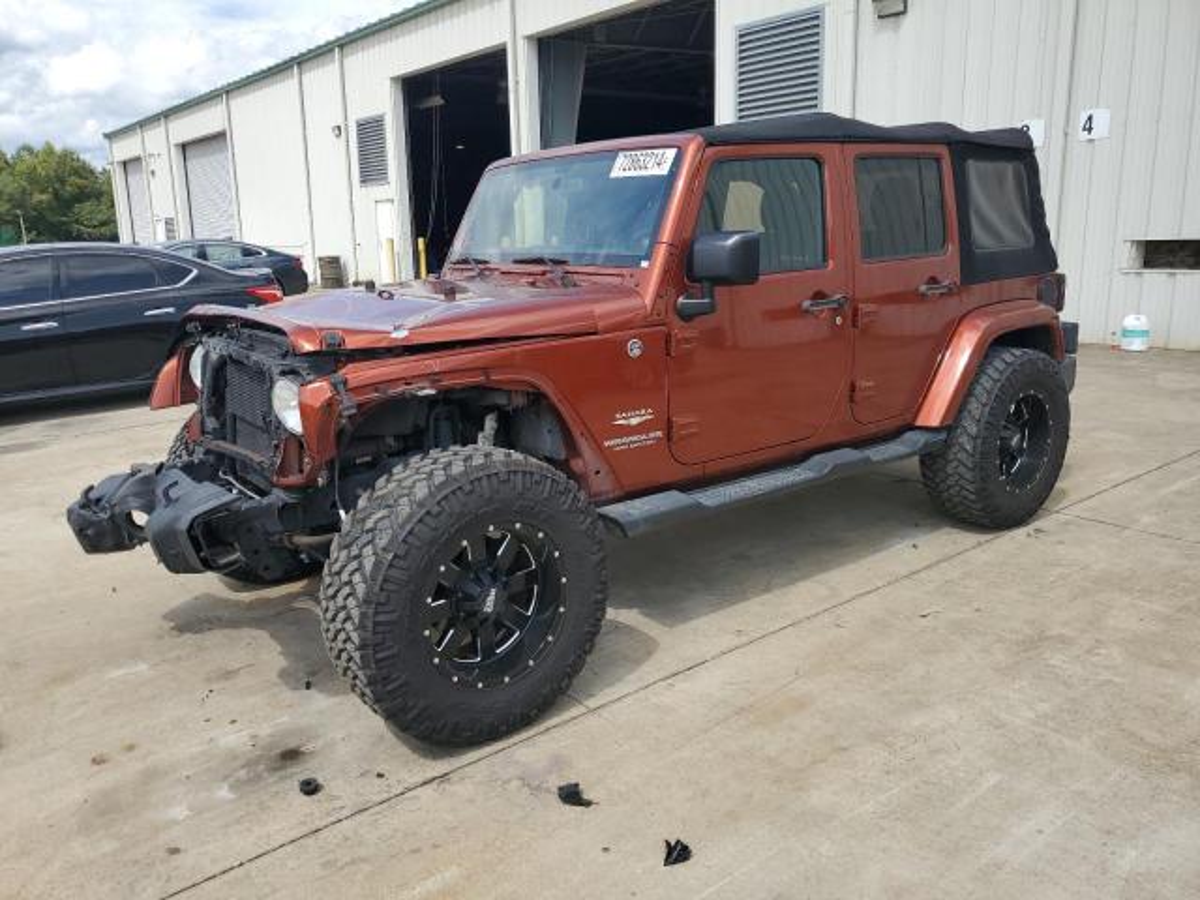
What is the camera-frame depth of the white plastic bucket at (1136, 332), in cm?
989.1
